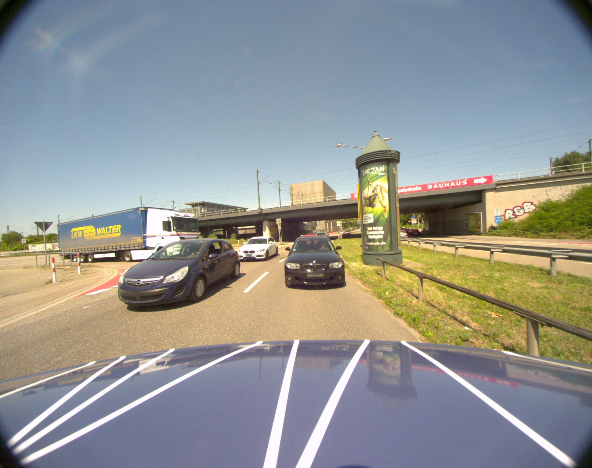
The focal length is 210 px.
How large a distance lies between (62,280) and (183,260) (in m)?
8.02

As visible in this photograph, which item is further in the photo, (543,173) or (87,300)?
(543,173)

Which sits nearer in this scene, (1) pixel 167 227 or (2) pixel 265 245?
(2) pixel 265 245

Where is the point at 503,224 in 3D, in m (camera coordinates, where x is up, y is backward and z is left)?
(1.44, -25.86, -25.72)

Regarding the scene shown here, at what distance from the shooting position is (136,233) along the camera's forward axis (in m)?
15.7

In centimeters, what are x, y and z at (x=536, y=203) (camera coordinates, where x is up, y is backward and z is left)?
(397, -2503, -2879)

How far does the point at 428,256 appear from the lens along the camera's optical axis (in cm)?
1131

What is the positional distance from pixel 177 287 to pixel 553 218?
3246 centimetres

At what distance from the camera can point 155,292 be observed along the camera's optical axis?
162 inches

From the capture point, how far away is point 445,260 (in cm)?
942

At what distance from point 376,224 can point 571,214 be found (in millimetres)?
25851

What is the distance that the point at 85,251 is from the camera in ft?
61.9

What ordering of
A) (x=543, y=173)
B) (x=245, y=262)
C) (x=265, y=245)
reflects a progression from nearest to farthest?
1. (x=245, y=262)
2. (x=265, y=245)
3. (x=543, y=173)

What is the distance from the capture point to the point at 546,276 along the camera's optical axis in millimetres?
6168

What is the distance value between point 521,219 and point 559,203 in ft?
13.7

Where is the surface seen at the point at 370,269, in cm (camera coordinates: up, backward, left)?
(-128, -797, -282)

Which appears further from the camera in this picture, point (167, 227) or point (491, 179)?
point (491, 179)

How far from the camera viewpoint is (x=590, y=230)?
17.8m

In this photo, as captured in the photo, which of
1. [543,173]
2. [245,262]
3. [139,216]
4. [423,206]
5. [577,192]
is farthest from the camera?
[423,206]

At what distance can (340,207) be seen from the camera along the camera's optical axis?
37.6 meters

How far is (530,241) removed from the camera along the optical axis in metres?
19.9

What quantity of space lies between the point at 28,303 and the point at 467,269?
45.7ft

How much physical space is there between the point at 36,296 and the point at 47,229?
1227cm
